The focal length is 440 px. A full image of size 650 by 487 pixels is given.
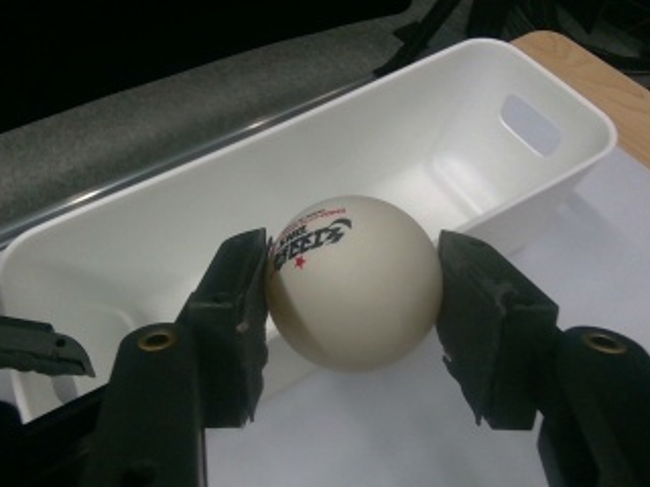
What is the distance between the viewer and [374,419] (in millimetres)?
237

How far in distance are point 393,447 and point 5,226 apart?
117.8cm

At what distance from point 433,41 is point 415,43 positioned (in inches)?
7.58

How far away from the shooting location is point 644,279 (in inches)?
10.95

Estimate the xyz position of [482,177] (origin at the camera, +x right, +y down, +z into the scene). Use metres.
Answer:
(0.106, -0.045, 0.302)

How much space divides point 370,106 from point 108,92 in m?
1.146

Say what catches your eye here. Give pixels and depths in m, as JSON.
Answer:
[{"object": "white plastic bin", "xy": [445, 122], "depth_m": 0.293}]

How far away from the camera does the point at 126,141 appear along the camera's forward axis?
116.9 centimetres

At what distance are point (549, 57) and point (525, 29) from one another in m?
1.060

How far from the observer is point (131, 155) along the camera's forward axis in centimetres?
114.3

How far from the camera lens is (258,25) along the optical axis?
1.215 metres

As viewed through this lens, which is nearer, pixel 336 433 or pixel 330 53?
pixel 336 433

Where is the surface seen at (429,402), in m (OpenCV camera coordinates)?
(0.056, 0.086, 0.241)

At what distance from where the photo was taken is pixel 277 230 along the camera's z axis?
0.944 feet

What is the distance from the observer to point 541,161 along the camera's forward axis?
0.838 ft

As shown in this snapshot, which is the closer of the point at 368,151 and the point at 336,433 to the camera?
the point at 336,433

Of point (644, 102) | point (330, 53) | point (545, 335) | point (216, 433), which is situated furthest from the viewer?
point (330, 53)

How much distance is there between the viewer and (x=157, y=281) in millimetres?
255
